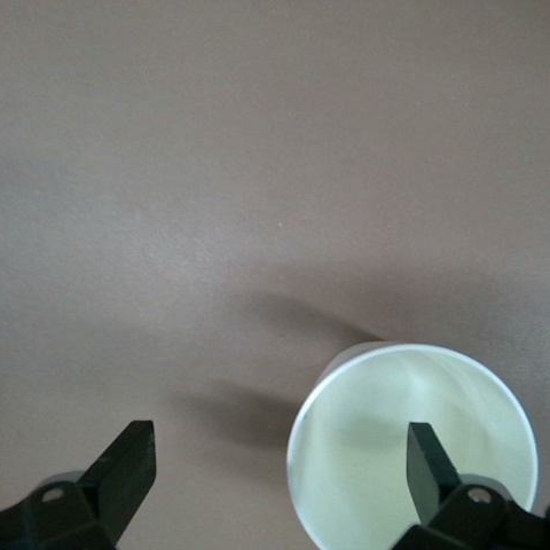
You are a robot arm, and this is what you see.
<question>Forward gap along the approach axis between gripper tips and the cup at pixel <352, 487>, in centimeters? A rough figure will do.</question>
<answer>~3cm</answer>
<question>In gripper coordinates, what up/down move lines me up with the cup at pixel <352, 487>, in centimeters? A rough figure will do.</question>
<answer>3cm down</answer>
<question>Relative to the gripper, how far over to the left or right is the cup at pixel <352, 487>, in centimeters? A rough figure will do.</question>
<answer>3cm to the right</answer>
